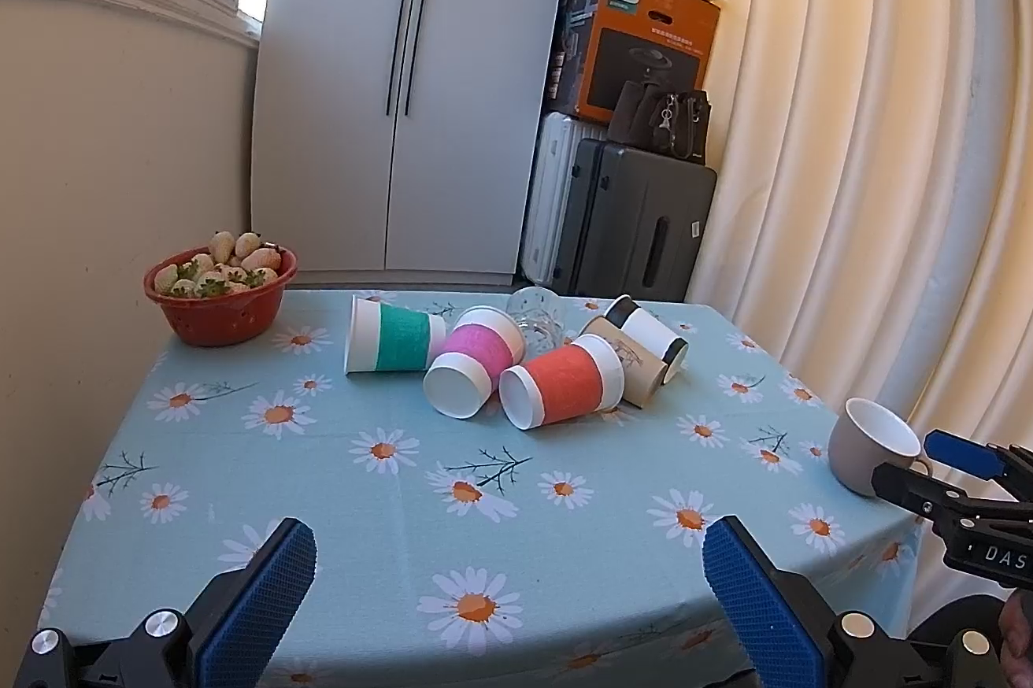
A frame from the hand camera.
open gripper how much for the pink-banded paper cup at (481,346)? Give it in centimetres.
Just about 6 cm.
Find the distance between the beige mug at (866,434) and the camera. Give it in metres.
Around 0.37 m.
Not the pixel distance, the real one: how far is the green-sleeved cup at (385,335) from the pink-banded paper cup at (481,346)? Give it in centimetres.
~9 cm
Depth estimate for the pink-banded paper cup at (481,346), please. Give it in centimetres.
Roughly 42 cm.
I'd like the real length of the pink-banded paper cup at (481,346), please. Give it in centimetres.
Looks like 11 cm.
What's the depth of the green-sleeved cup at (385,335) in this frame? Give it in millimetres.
Estimated at 427 mm.
